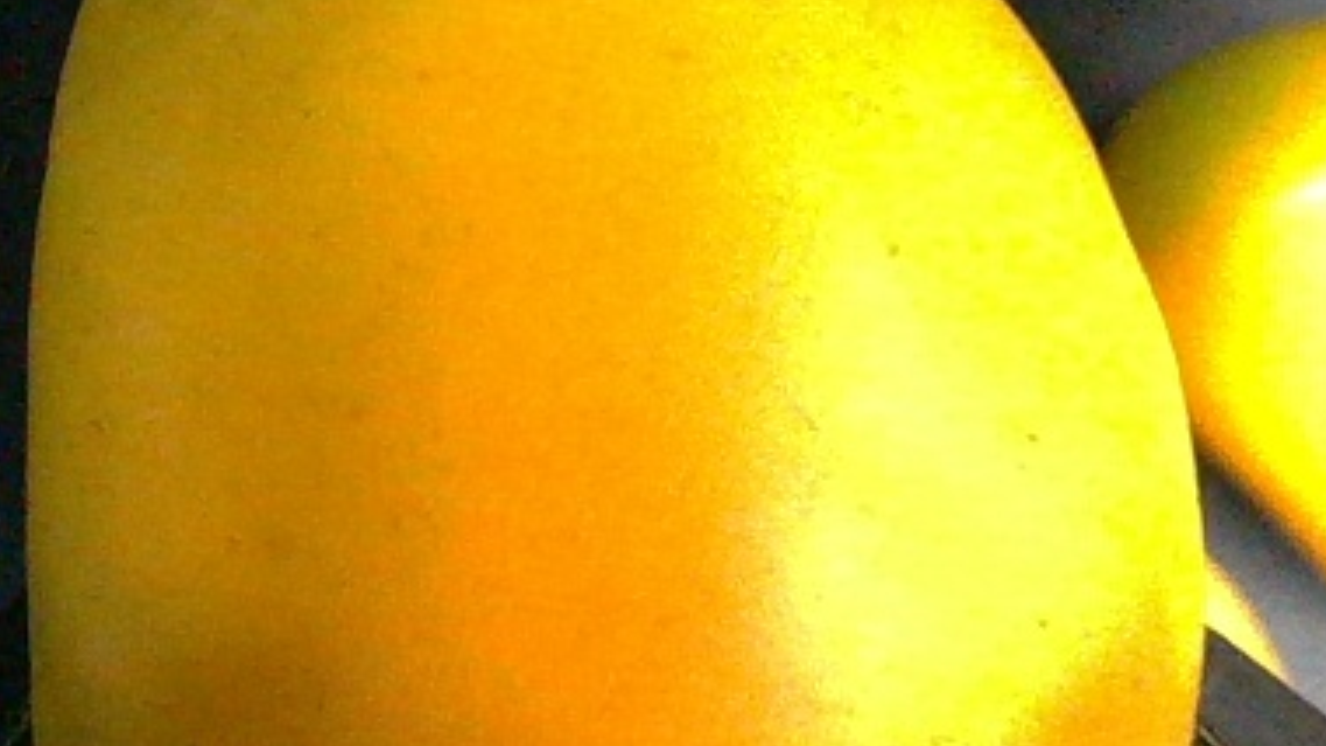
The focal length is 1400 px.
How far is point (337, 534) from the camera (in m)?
0.06
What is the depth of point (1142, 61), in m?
0.18
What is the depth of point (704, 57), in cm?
6.3
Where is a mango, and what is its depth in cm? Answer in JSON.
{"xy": [607, 432], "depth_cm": 6.0}
